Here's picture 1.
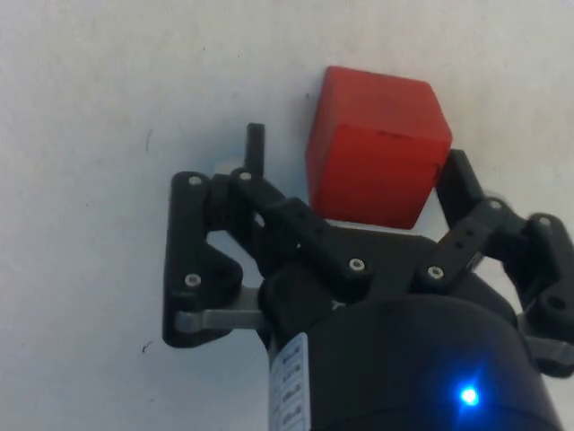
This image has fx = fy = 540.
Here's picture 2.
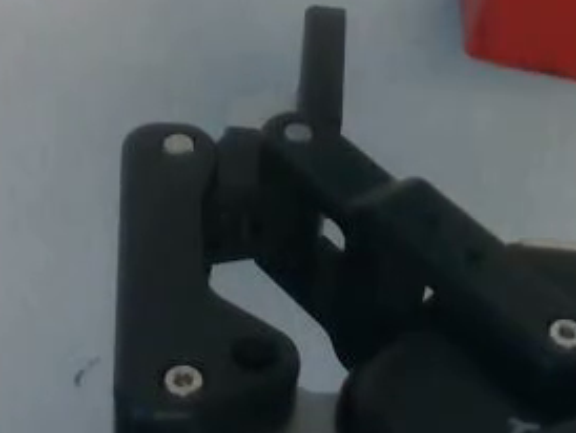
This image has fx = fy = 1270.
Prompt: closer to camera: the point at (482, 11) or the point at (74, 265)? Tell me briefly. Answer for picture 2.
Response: The point at (482, 11).

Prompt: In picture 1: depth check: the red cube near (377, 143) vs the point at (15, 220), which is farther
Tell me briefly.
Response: The point at (15, 220), I'd say.

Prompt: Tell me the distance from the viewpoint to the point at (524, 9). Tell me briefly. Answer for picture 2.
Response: The camera is 26.9cm from the point at (524, 9).

